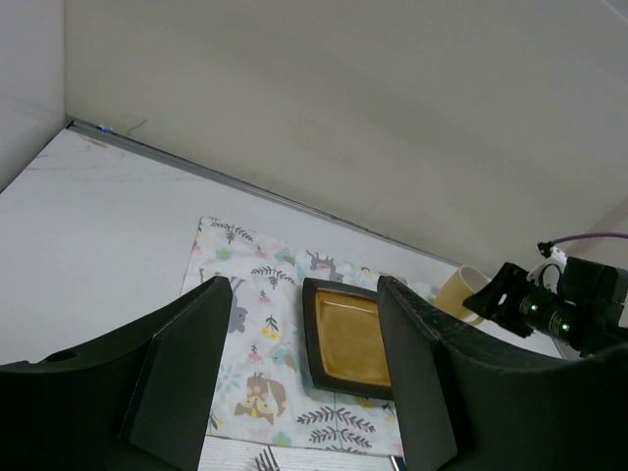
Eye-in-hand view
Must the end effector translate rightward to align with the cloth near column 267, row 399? No.
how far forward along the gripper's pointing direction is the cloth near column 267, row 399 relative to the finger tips The cloth near column 267, row 399 is 6.4 cm ahead.
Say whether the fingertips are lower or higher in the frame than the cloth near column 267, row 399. In the frame, the fingertips appear higher than the cloth near column 267, row 399.
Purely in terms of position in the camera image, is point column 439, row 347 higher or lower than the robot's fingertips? In the camera image, point column 439, row 347 appears lower than the robot's fingertips.
